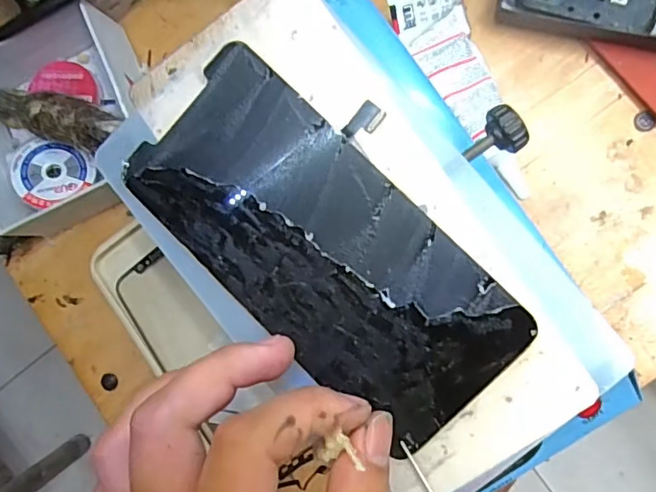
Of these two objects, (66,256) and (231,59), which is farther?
(66,256)

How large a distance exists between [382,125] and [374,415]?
10.1cm

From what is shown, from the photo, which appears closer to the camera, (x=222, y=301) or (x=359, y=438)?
(x=359, y=438)

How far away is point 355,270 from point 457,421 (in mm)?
64

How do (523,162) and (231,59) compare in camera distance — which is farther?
(523,162)

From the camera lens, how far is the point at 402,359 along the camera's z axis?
0.636 feet

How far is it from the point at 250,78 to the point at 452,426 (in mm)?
144

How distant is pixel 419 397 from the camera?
193mm

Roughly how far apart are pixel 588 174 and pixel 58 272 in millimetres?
334

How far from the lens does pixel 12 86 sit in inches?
13.80

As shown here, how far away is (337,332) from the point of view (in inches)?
7.80

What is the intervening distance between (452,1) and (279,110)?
0.528 ft

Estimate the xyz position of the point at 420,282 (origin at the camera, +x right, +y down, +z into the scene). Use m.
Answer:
(0.032, 0.013, 0.191)

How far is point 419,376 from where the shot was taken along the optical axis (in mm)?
192

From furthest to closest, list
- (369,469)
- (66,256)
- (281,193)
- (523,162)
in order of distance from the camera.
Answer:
(66,256)
(523,162)
(281,193)
(369,469)

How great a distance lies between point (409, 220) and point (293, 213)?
0.137 feet

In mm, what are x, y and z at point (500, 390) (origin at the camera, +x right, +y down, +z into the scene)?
(60, 51, 191)

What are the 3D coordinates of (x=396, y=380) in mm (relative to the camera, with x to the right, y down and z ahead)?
(24, 48, 194)

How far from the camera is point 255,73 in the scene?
0.199 metres

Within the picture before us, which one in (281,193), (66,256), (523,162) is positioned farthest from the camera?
(66,256)

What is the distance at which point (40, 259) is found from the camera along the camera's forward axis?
363 millimetres

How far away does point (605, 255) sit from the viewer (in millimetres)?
312

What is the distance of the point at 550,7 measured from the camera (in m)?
0.298
